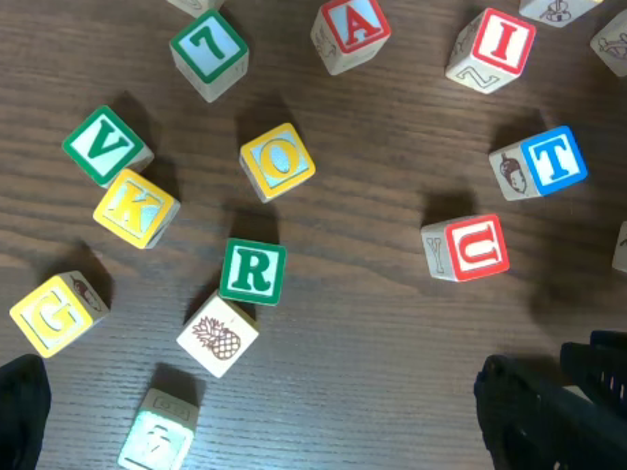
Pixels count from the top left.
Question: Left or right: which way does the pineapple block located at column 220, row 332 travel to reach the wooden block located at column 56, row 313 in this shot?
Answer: left

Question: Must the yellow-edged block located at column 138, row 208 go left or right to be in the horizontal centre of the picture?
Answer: right

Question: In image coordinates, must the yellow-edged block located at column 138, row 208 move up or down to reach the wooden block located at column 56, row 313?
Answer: down

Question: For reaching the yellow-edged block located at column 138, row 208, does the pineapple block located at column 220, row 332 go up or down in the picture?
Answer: up

